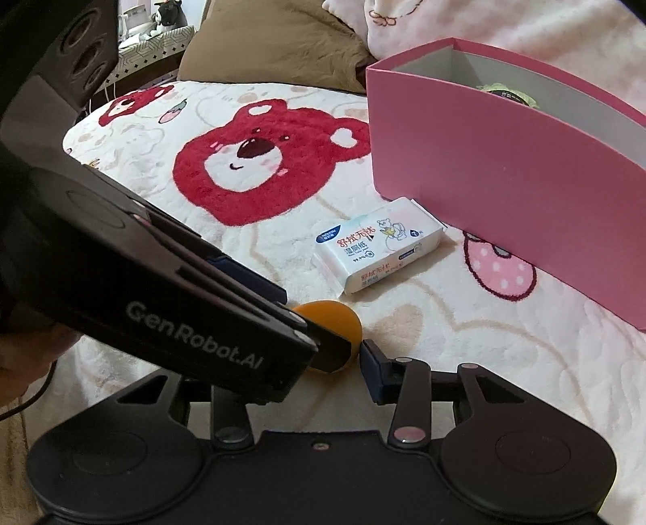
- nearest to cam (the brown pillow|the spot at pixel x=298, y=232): The spot at pixel x=298, y=232.
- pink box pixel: x=504, y=170
